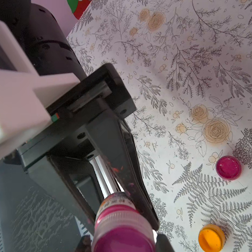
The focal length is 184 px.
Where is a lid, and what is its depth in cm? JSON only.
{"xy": [123, 251], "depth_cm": 8.4}
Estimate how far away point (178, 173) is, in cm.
31.8
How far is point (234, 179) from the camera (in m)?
0.27
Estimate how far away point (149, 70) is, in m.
0.36
